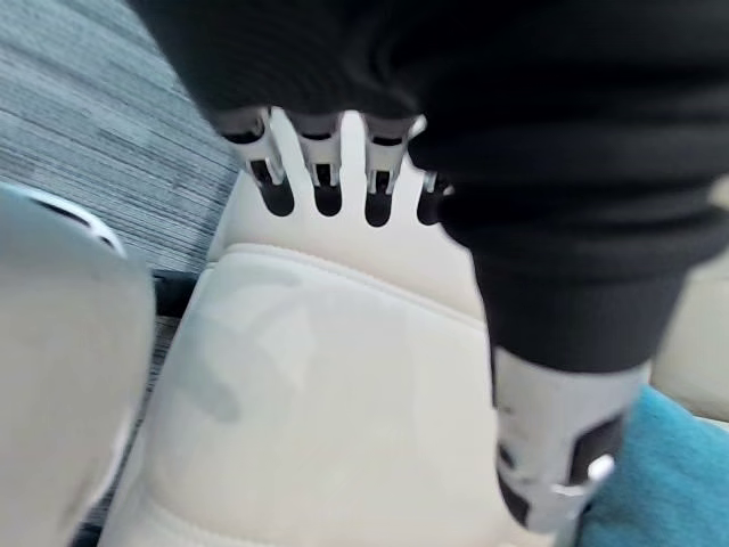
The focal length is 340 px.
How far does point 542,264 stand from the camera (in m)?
0.052

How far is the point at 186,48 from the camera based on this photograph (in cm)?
6.4

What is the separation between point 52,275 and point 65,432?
0.068 m

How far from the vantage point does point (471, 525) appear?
22.1 centimetres

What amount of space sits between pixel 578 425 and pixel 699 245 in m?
0.035

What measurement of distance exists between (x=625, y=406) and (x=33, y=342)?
194mm

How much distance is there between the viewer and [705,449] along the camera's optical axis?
0.280m

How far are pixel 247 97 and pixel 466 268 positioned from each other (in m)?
0.192

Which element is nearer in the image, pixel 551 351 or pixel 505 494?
pixel 551 351

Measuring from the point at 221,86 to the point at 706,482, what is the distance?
0.407 meters

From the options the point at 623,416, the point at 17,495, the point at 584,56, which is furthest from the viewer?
the point at 17,495

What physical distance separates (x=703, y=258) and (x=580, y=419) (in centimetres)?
3.2

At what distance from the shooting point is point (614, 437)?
6.6cm

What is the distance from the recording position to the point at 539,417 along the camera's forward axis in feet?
0.209

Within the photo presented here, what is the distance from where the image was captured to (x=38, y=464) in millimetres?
139

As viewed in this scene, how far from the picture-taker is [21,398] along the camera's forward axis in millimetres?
131

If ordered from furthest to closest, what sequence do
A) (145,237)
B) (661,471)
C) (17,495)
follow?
(145,237), (661,471), (17,495)

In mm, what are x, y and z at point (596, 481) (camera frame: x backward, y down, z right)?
(-72, 41, 47)

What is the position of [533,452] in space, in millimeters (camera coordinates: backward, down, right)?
(-70, 34, 32)

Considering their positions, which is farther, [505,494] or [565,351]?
[505,494]

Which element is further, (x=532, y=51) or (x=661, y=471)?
(x=661, y=471)

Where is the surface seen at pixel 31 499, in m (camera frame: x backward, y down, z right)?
(-0.138, 0.088, -0.140)

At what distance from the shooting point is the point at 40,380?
0.451 ft
